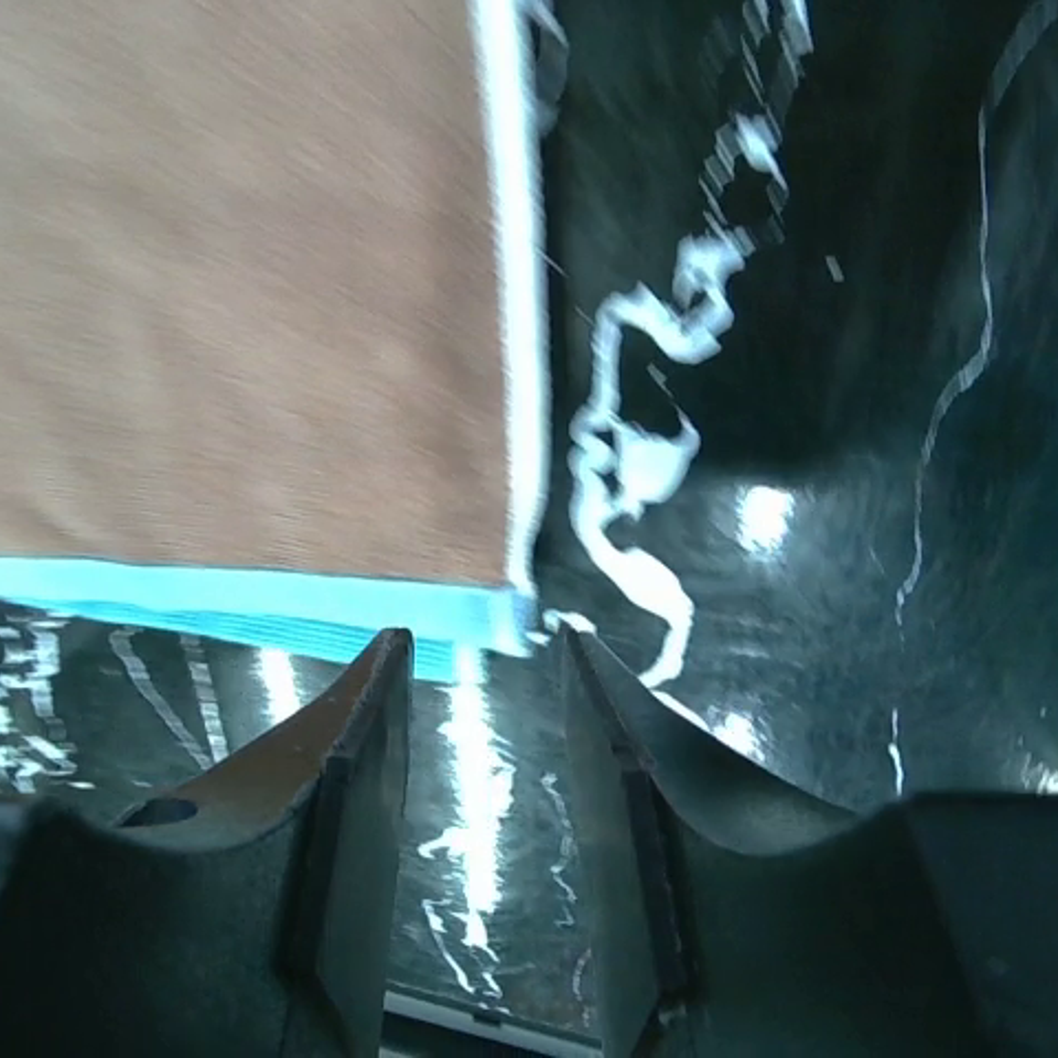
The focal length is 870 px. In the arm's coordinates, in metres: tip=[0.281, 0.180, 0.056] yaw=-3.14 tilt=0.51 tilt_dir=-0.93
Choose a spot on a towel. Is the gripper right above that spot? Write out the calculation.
Towel: pixel (166, 331)
Spot straight below the gripper: (551, 541)
Error right in the image ≈ -0.080 m
Error up in the image ≈ 0.043 m
Image right, in the arm's axes = (cos(yaw), sin(yaw)) = (cos(-3.14), sin(-3.14)) = (-1.000, -0.002)
Image up, in the arm's axes = (-sin(yaw), cos(yaw)) = (0.002, -1.000)
Move = error right · image right + error up · image up = -0.080 · (-1.000, -0.002) + 0.043 · (0.002, -1.000) = (0.080, -0.043) m
New position = tip + move = (0.281, 0.180) + (0.080, -0.043) = (0.361, 0.137) m
Length of the move = √(0.080² + (-0.043)²) = 0.091 m
Lined up (within 0.02 m)? 0.091 ≥ 0.02, so no
